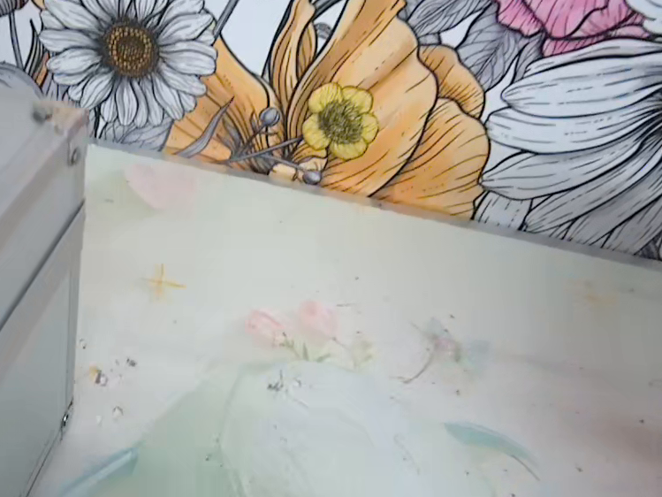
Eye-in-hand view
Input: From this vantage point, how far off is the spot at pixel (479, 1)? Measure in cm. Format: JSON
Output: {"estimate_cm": 43.8}
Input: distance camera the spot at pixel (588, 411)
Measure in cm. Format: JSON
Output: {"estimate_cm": 39.7}
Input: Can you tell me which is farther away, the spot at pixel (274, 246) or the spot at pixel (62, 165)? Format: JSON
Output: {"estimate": "spot at pixel (274, 246)"}
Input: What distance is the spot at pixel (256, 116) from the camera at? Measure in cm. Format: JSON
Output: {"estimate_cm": 46.8}
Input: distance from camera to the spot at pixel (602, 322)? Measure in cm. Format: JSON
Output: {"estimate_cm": 46.9}
